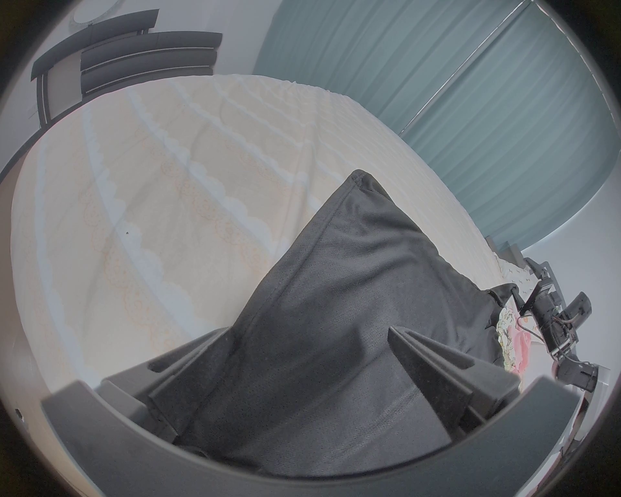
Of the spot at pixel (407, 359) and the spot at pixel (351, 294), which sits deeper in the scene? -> The spot at pixel (351, 294)
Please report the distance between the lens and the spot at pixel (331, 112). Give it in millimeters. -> About 413 mm
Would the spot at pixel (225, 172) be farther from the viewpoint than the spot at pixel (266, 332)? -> Yes
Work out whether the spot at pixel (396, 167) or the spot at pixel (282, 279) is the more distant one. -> The spot at pixel (396, 167)
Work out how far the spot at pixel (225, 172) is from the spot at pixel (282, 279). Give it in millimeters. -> About 115 mm
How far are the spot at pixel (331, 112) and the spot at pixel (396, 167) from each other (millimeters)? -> About 249 mm
